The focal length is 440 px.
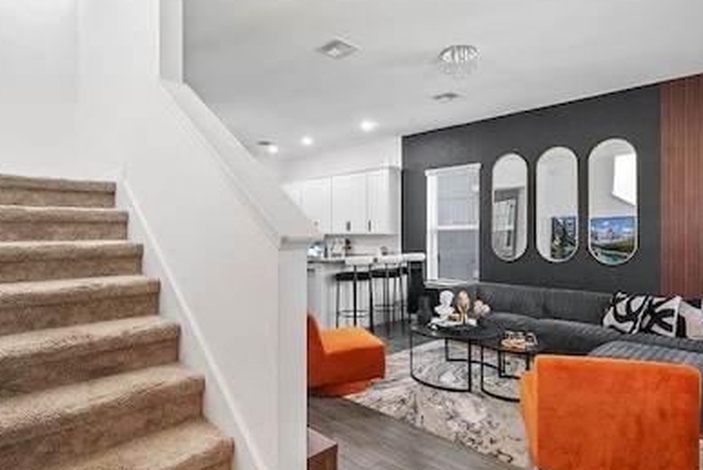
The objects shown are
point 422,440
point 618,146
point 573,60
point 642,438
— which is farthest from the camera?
point 618,146

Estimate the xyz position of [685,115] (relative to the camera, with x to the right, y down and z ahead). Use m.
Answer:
(3.29, -1.17, 4.33)

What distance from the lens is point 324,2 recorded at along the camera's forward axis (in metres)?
3.03

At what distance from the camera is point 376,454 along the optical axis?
2554mm

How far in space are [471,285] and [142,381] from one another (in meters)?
4.60

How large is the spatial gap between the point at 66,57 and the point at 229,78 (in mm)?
1416

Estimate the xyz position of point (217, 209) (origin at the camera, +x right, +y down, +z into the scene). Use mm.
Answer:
(-547, -101, 1775)

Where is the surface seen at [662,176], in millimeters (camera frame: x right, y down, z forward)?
(3183, -590, 4491)

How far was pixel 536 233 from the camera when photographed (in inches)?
214

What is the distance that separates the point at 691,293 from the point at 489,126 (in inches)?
118

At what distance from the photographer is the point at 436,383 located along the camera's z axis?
366 cm

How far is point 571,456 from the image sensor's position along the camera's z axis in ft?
7.02

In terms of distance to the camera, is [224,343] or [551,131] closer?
[224,343]

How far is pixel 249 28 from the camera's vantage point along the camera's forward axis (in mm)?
3427

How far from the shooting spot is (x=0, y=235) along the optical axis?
82.1 inches

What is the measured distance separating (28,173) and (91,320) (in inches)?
88.5

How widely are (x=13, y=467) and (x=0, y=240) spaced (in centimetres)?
119

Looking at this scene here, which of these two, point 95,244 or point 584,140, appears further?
point 584,140

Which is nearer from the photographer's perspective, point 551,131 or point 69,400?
point 69,400

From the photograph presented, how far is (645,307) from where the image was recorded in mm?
4209

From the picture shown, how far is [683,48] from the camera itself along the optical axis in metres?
3.64

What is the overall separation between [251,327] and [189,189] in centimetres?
77

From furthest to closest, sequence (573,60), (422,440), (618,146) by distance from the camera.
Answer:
(618,146) → (573,60) → (422,440)
